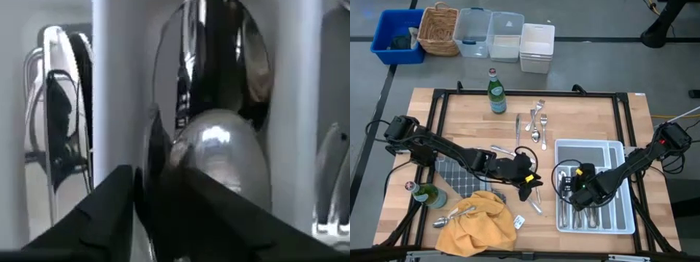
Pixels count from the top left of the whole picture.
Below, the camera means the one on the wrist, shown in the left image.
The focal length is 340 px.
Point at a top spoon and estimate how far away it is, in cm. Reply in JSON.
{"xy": [219, 153], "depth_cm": 10.3}
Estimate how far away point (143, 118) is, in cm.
12.5
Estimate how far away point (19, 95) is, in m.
0.148
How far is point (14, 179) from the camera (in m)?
0.146
